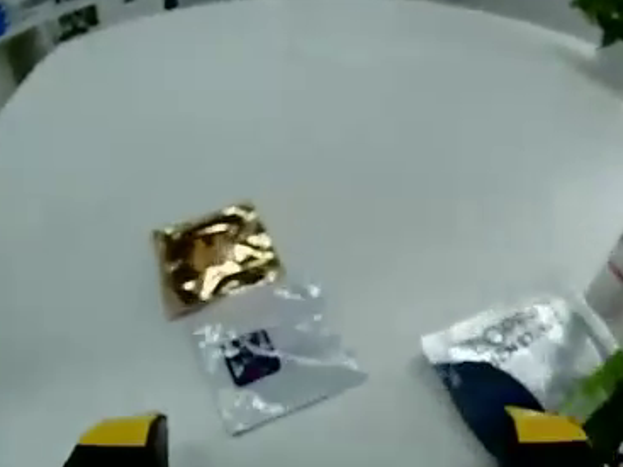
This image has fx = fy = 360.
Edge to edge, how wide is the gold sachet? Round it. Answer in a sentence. From the image, the width of the gold sachet is estimated at 6 centimetres.
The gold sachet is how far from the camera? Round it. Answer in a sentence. The z-distance from the camera to the gold sachet is 19 centimetres.
